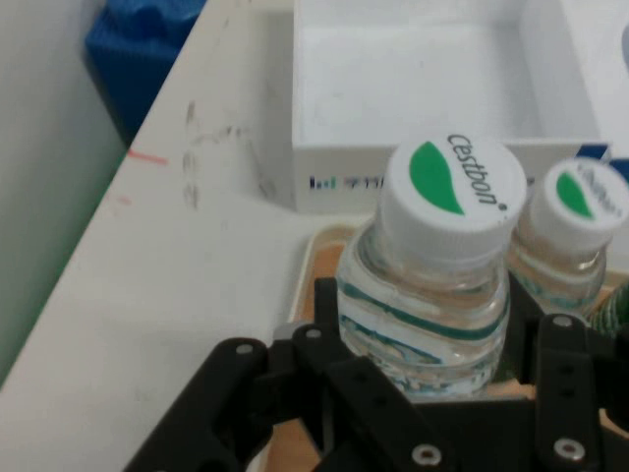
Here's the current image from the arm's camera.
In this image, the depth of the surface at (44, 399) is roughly 36.5 cm.
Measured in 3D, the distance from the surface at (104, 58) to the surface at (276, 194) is 31.3 cm.
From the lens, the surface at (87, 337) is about 38.5 cm away.
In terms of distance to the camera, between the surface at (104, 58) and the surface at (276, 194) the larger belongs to the surface at (104, 58).
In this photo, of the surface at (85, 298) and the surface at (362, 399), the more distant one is the surface at (85, 298).
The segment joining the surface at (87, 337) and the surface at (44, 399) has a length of 4.4 cm.
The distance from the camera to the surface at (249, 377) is 13.3 cm.
